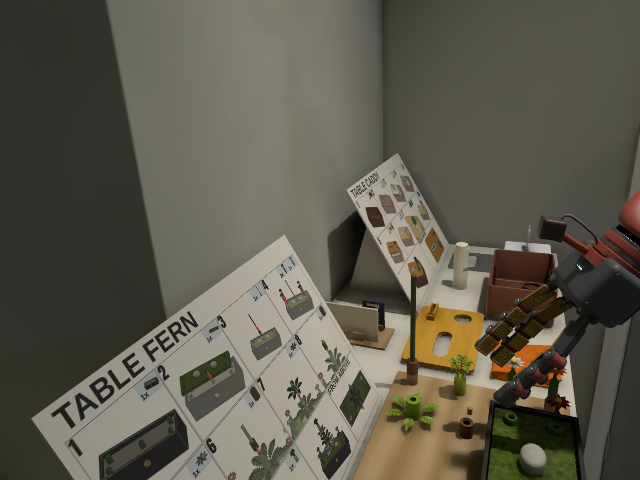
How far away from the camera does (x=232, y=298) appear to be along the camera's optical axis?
571 millimetres

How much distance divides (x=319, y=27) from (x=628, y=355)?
3.881ft

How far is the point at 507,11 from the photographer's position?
1131mm

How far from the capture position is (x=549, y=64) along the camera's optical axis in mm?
1134

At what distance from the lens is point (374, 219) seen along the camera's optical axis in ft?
3.28

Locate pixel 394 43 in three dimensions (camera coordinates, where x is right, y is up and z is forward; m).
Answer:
(0.198, 0.523, 1.254)

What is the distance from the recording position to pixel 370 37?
1171mm

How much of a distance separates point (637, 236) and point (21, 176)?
69.7 centimetres

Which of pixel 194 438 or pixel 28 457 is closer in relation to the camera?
pixel 194 438

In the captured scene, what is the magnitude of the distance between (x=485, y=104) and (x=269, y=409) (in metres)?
0.99

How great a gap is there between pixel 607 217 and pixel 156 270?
3.715 ft

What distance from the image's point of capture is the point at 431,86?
1.25 m

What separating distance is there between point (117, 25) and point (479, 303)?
33.73 inches

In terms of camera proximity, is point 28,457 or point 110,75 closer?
point 110,75

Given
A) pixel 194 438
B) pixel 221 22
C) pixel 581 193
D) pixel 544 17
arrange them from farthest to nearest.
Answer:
pixel 581 193, pixel 544 17, pixel 221 22, pixel 194 438

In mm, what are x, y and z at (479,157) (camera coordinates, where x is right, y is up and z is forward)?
(429, 222, 1268)

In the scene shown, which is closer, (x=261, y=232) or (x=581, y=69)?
(x=261, y=232)

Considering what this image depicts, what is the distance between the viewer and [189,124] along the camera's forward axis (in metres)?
0.57

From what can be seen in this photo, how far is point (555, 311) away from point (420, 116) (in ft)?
2.72

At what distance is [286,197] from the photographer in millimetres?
823

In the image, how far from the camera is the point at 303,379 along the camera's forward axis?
2.014ft

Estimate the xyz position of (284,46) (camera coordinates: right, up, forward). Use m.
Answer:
(-0.058, 0.316, 0.770)

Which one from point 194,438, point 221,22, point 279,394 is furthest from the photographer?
point 221,22
